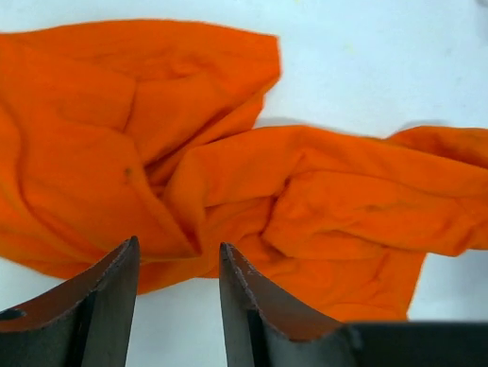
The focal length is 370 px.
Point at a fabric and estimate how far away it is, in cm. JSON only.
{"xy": [69, 140], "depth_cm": 23.5}
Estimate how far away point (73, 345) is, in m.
0.069
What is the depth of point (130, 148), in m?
0.250
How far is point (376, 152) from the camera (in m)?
0.310
